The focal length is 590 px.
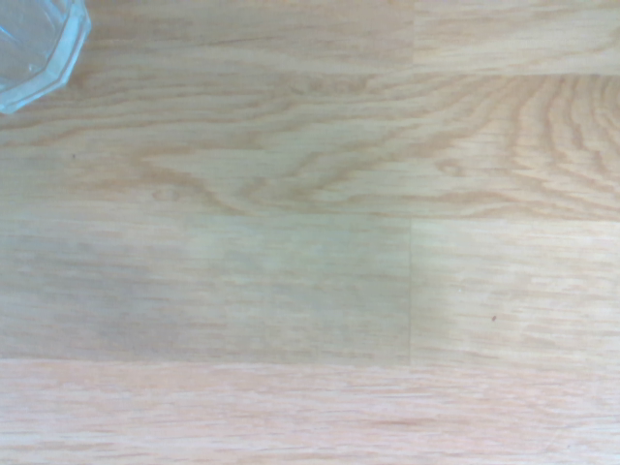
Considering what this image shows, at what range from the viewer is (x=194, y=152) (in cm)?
20.7

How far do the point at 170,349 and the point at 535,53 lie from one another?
16.3 centimetres

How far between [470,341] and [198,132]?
0.391 ft

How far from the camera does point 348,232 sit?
20.5cm

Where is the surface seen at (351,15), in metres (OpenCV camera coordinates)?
(0.014, -0.075, 0.209)

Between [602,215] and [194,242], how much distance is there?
5.55 inches

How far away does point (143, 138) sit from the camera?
8.15 inches

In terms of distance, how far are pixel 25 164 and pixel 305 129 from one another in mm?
98

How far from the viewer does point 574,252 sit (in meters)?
0.203

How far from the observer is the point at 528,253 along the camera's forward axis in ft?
0.668

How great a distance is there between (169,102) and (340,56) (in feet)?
0.205

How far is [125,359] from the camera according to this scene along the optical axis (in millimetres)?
203

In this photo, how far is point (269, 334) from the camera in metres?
0.203

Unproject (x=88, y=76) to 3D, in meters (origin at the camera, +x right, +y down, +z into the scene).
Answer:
(-0.078, -0.053, 0.208)

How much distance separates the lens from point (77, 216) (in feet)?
0.675

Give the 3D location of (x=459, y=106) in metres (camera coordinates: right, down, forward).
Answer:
(0.052, -0.042, 0.207)

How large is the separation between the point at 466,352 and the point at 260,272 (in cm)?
7.6

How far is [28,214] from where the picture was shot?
20.6cm
